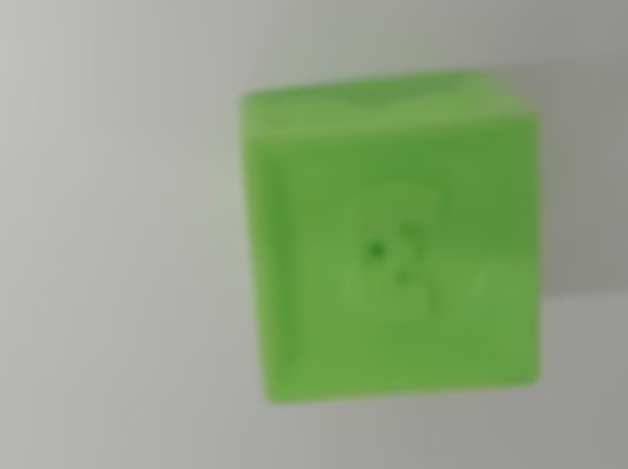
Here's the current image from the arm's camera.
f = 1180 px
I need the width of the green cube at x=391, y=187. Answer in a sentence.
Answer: That'd be about 54 mm.
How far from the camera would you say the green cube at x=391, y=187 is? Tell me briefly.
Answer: Roughly 225 mm from the viewpoint.
